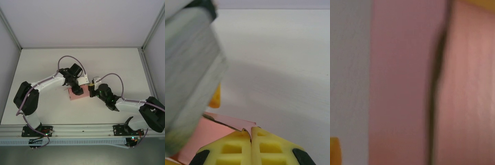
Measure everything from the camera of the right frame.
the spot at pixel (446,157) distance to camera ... 74 mm
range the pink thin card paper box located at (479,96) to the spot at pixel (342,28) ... 123 mm
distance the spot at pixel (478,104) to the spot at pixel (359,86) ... 114 mm
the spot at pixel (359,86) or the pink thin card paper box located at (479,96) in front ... the pink thin card paper box located at (479,96)
